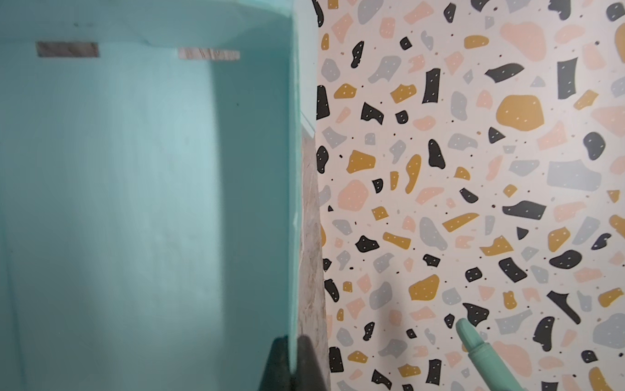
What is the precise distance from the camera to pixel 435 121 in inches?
21.04

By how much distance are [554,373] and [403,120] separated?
48.5 centimetres

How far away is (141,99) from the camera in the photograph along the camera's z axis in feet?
0.33

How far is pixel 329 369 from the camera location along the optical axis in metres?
0.65

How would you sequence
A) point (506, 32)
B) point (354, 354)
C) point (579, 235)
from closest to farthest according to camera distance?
point (506, 32) < point (579, 235) < point (354, 354)

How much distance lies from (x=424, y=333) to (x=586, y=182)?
356mm

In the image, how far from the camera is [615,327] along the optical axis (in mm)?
547

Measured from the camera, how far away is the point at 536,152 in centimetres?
51.3

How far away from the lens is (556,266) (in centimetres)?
54.5

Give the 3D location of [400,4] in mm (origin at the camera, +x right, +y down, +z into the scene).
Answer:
(144, -295, 504)

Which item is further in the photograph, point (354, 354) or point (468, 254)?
point (354, 354)

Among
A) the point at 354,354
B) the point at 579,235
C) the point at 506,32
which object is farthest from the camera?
the point at 354,354

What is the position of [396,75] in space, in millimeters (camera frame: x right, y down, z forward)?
(142, -194, 531)

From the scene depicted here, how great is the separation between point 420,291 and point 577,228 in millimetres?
263

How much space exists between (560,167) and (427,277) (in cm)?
26.8

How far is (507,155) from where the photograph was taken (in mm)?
523

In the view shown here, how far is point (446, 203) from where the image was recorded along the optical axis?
0.56m

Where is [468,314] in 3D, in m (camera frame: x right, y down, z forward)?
(0.279, 0.199, 0.596)

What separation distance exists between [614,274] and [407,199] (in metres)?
0.33

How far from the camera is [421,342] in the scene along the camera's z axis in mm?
629

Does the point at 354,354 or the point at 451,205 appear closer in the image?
the point at 451,205

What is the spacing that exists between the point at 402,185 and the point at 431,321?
0.25m

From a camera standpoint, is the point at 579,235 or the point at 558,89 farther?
the point at 579,235
